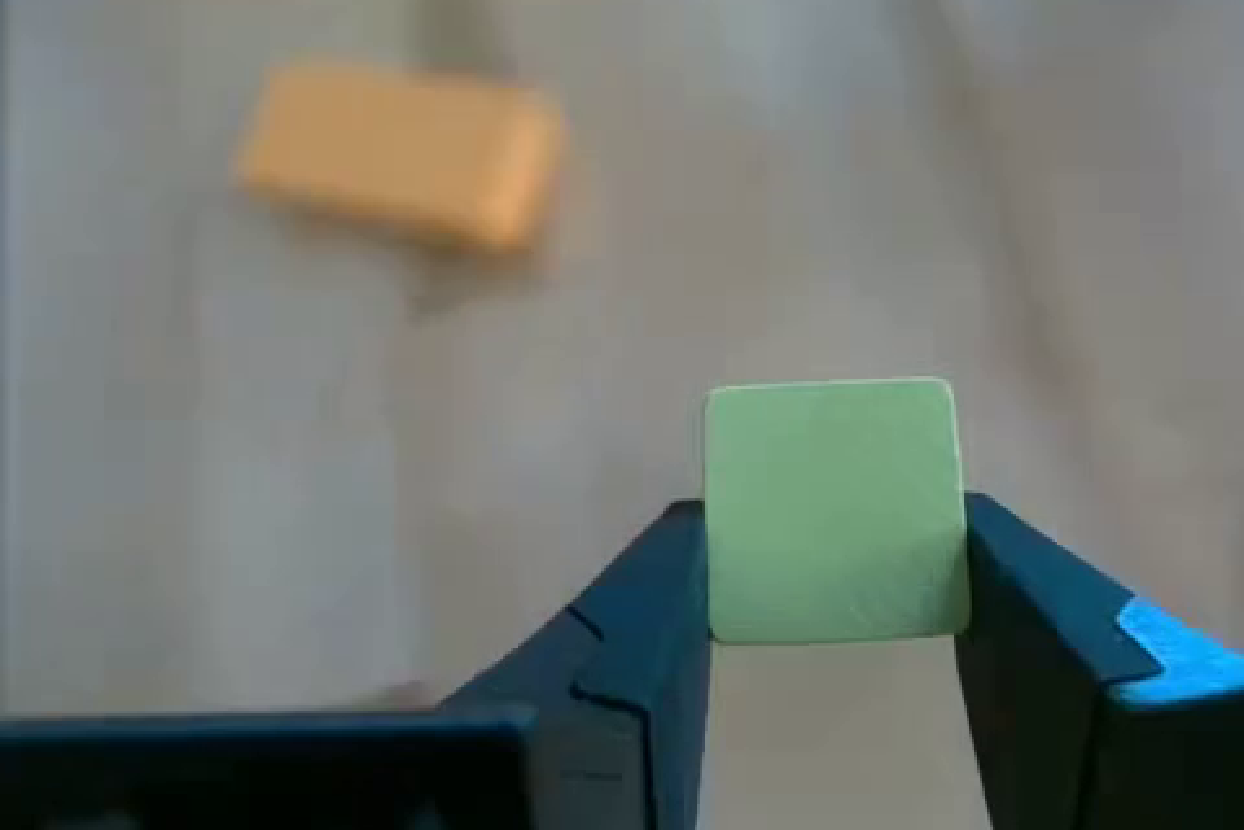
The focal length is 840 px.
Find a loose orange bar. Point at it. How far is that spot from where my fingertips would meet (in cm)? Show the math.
Where the fingertips would meet: pixel (821, 533), depth ≈ 10.9 cm
Loose orange bar: pixel (403, 156), depth ≈ 17.0 cm
Forward = object depth - fingertip depth = 17.0 - 10.9 = 6.1 cm
Right of the fingertips ≈ -7.9 cm
Down from the fingertips ≈ -6.6 cm
Total distance = √(forward² + right² + down²) = √(6.1² + (-7.9)² + (-6.6)²) = 12.0 cm
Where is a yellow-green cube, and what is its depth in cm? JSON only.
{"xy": [833, 512], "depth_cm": 9.8}
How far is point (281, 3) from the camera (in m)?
0.20
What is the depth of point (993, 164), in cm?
16.5
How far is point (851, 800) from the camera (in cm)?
14.1
